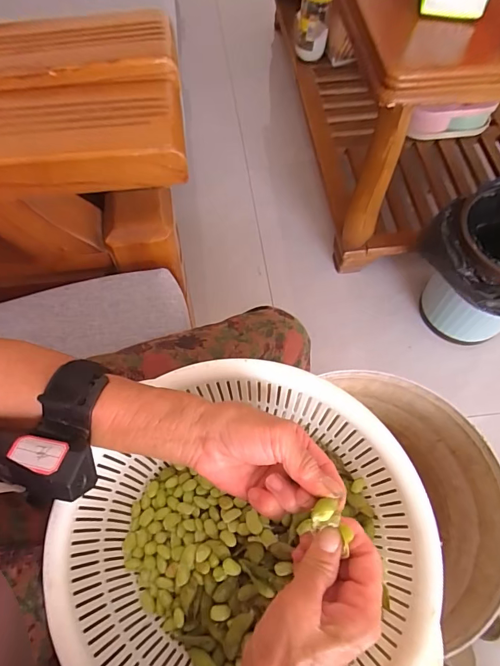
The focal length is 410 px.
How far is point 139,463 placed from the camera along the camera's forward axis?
13.93 inches

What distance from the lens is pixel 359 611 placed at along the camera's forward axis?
0.22 meters

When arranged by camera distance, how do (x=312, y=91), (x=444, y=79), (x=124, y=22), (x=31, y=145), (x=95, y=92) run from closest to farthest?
(x=31, y=145) → (x=95, y=92) → (x=124, y=22) → (x=444, y=79) → (x=312, y=91)

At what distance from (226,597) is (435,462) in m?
0.35

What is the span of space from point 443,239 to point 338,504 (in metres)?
0.66

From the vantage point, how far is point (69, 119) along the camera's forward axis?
40.8 cm

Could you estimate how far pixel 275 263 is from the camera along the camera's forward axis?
1030mm

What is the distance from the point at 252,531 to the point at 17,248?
41.5 centimetres

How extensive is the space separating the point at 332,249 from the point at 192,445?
866 mm

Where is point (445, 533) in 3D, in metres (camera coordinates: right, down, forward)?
(0.256, 0.270, 0.522)

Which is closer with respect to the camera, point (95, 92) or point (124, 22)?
point (95, 92)

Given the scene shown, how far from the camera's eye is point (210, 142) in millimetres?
1282

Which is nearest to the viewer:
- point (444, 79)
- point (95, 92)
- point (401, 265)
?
point (95, 92)

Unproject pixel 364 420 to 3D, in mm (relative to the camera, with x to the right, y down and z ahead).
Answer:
(85, 69, 303)

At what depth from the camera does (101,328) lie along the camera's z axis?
464mm

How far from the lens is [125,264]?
1.676 feet

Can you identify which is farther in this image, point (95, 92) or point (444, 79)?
point (444, 79)

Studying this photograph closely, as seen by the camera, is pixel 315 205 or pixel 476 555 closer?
pixel 476 555

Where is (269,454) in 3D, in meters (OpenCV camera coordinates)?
(0.012, 0.084, 0.265)

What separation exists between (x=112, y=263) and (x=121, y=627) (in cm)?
39.2

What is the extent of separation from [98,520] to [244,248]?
804 millimetres

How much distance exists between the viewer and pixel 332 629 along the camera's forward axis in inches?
8.32

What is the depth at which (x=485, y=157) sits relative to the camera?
3.848 feet
